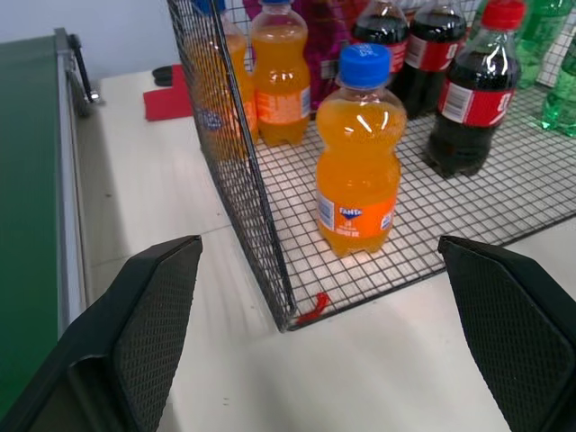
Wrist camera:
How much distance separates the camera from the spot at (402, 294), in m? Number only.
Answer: 0.271
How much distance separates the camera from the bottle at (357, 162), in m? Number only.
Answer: 0.235
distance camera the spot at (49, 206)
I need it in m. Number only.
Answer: 0.242
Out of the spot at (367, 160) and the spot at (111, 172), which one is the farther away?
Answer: spot at (111, 172)
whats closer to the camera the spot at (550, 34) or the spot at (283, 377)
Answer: spot at (283, 377)
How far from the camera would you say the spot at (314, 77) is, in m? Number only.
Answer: 0.426
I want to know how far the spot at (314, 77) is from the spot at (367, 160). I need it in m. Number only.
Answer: 0.233
